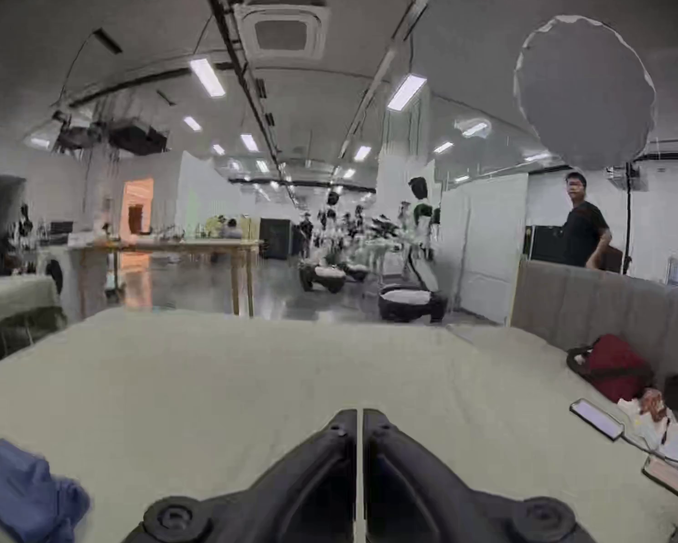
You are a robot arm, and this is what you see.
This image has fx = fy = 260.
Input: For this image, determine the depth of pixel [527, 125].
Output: approximately 5.66 m
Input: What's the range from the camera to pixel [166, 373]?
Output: approximately 0.52 m
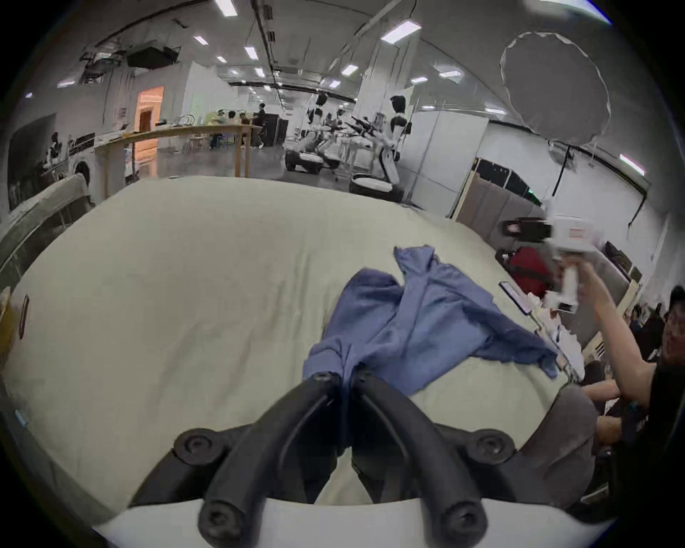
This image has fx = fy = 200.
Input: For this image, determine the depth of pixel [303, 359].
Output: approximately 0.24 m
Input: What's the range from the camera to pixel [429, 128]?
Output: approximately 2.69 m
